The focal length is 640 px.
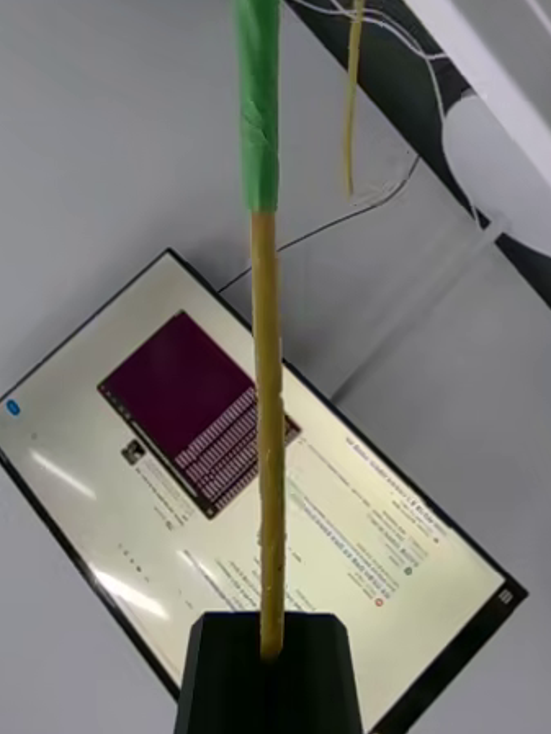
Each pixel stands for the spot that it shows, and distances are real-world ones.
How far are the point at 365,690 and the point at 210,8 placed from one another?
65.61 inches

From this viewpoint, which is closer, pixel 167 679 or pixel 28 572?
pixel 167 679

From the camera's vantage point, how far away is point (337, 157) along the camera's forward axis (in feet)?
5.770

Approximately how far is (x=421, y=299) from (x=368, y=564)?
2.628ft

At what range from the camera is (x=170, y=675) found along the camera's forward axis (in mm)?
1324

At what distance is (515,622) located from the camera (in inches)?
79.04

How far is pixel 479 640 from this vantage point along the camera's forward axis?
4.168 ft

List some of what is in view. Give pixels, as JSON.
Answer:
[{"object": "stem", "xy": [259, 82]}]

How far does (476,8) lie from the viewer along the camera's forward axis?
161mm

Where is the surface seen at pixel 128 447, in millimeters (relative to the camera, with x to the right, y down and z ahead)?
(-331, 178, 1464)

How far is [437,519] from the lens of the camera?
1345 mm

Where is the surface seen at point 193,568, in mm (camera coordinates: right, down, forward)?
(-171, 418, 1378)

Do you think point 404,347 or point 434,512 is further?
point 404,347

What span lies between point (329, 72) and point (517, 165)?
60.5 cm

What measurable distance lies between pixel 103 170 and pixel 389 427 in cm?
103.6

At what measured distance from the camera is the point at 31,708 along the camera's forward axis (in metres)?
1.668

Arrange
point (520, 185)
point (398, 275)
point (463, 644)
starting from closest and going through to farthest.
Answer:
point (463, 644)
point (520, 185)
point (398, 275)

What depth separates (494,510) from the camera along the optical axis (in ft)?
6.421
